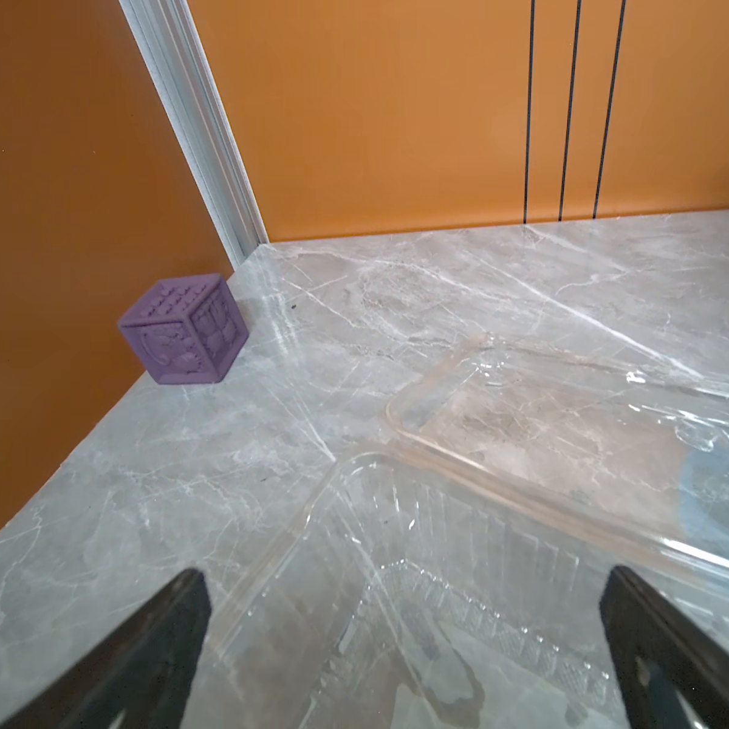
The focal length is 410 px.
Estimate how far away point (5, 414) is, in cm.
24.9
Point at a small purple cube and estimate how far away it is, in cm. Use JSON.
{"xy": [183, 327], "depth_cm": 27.7}
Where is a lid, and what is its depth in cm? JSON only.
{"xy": [701, 466], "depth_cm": 19.9}
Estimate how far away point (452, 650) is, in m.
0.156
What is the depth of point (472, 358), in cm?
28.3
